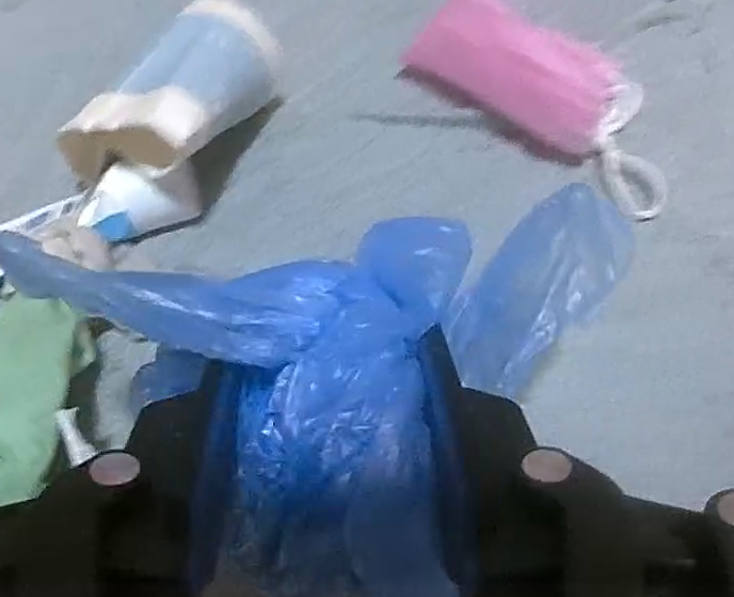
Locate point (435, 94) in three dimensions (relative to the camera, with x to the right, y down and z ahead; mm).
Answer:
(27, -78, 246)

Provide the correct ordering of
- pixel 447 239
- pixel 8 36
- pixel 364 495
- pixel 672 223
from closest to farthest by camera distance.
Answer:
1. pixel 364 495
2. pixel 447 239
3. pixel 672 223
4. pixel 8 36

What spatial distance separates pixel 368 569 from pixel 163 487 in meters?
0.046

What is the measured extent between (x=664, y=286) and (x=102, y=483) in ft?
0.529

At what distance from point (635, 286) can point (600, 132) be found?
2.13 inches

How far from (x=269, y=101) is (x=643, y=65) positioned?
0.155m

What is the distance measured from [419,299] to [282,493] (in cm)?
4.8

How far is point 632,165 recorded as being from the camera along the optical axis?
205 mm

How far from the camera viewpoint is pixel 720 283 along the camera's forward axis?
0.177 meters

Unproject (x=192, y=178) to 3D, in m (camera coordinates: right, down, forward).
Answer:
(-0.060, -0.040, 0.217)

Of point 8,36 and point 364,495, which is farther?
point 8,36

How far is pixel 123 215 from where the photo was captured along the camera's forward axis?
211mm

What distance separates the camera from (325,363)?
0.124 m

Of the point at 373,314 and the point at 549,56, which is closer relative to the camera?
the point at 373,314

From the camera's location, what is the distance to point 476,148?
0.743 ft

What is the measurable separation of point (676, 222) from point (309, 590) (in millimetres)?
154

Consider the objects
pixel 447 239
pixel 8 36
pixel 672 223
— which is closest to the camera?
pixel 447 239

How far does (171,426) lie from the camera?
93 mm

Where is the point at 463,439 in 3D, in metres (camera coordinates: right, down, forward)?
(0.014, 0.020, 0.092)

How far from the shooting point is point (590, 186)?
20.7 cm

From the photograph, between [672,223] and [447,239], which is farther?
[672,223]

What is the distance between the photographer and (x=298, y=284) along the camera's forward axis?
0.135 metres

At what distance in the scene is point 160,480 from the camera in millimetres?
83
